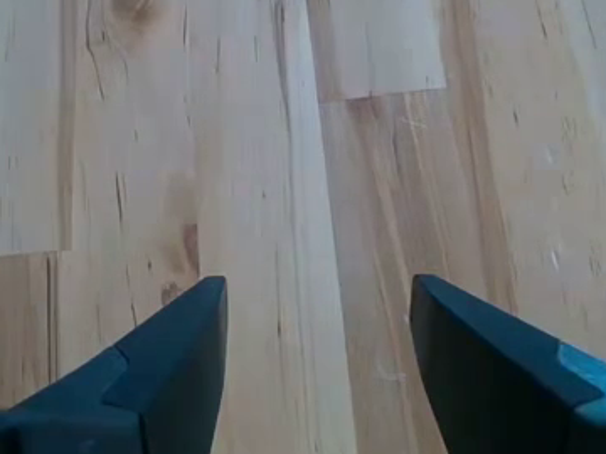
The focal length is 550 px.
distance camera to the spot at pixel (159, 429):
63 mm
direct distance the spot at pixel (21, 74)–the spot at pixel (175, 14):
63 mm
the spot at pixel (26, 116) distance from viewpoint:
193 mm
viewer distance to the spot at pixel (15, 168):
189 mm
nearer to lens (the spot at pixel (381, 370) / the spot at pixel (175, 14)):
The spot at pixel (381, 370)
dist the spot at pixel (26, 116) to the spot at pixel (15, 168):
20 mm
